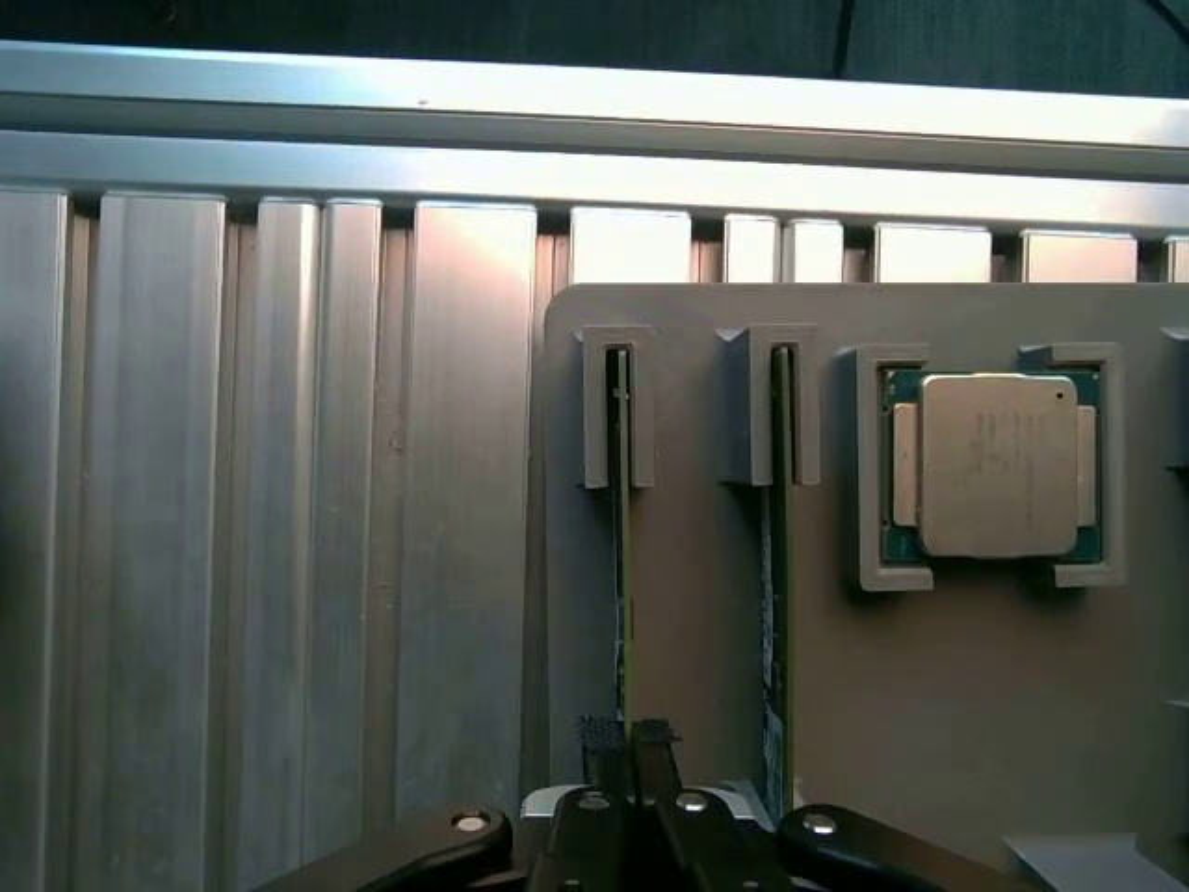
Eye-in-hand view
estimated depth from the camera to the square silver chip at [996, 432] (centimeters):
17
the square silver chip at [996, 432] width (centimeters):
4
